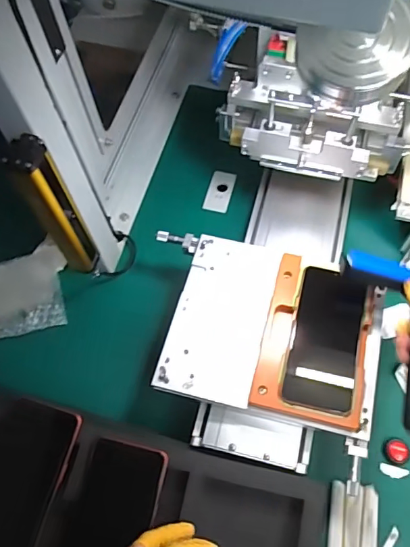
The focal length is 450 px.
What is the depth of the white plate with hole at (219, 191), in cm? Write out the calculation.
Endpoints: (226, 172), (213, 212)
Actual span ≈ 6.9 cm
Apparent span = √((226 − 213)² + (212 − 172)²) = 42 px
Distance = focal length × actual span ÷ apparent span = 450 × 6.9 ÷ 42 = 73.9 cm
